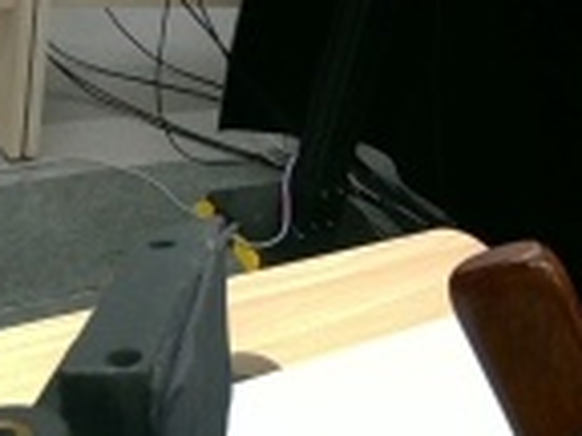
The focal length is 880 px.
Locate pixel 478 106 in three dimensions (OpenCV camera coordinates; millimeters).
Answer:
(319, -188, 1468)

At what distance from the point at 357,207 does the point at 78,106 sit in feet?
2.306

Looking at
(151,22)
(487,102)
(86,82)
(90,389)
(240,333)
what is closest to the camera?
(90,389)

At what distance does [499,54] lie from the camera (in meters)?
1.406

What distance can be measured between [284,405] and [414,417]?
0.226 ft

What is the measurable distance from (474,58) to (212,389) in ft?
4.654

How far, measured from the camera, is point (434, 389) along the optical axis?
47.4 centimetres

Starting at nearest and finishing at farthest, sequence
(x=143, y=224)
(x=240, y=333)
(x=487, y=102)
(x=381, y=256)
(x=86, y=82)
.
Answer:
(x=240, y=333) → (x=381, y=256) → (x=487, y=102) → (x=143, y=224) → (x=86, y=82)

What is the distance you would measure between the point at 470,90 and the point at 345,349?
3.379ft

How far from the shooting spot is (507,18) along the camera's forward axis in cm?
137.5

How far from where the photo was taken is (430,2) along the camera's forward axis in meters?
1.493

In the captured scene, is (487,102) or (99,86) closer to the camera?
(487,102)

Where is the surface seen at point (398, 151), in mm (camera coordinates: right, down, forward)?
(203, -126, 1644)

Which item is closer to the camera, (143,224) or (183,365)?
(183,365)

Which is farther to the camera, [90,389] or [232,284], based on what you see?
[232,284]

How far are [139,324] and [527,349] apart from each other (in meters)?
0.061

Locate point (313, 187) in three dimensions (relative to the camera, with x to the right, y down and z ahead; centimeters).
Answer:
(4.5, -5.8, 167.9)

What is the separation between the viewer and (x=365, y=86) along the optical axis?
1.578 metres

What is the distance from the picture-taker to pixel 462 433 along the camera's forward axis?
0.451 m

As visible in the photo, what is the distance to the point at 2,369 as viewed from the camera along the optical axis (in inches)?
17.63

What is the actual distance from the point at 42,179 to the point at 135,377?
5.761 ft

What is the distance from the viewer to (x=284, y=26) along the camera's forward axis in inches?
62.84

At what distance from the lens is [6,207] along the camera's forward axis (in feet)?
5.446
